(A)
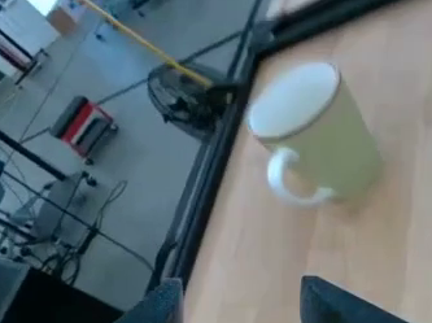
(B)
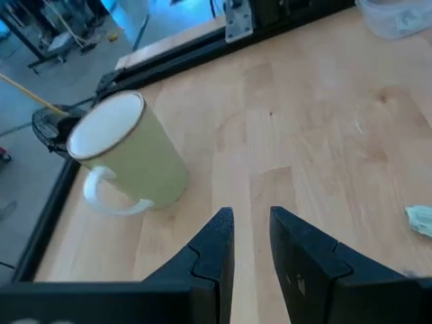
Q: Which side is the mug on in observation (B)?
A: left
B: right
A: A
